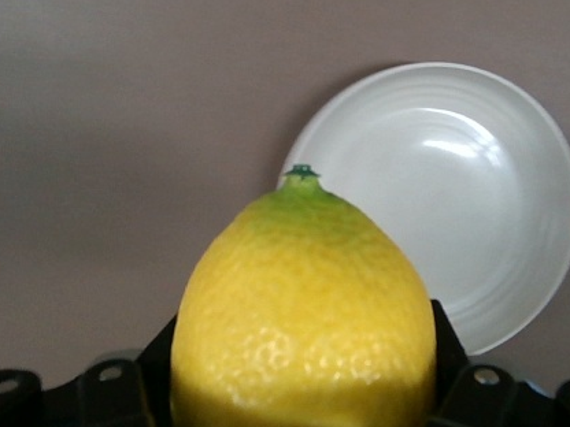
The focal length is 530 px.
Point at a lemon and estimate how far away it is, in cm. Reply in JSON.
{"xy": [303, 352], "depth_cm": 9.9}
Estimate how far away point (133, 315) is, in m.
0.34
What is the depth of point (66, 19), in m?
0.32
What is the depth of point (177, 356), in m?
0.11
